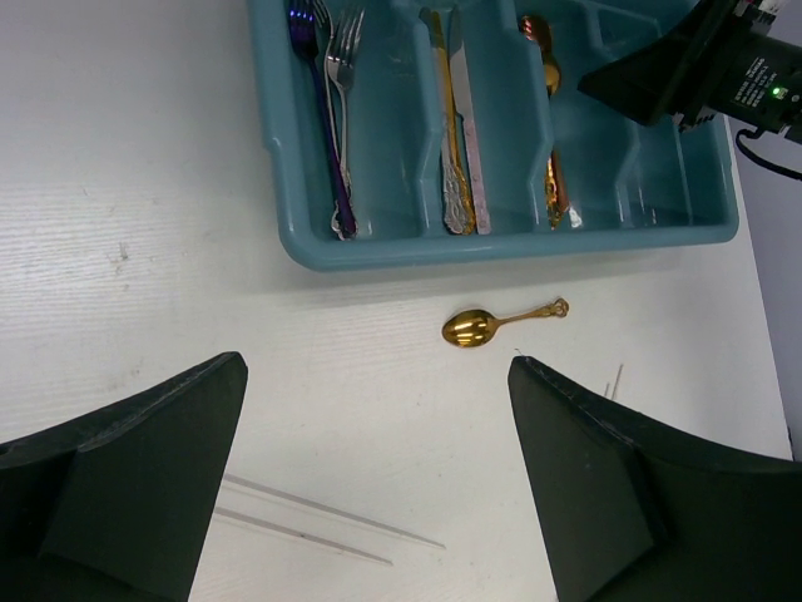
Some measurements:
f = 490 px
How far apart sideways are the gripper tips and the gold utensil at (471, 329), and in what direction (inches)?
3.0 inches right
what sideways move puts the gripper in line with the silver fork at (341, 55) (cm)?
4.3 centimeters left
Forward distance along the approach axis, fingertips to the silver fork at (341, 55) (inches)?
about 13.9 inches
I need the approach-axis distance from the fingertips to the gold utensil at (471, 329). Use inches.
about 7.8 inches
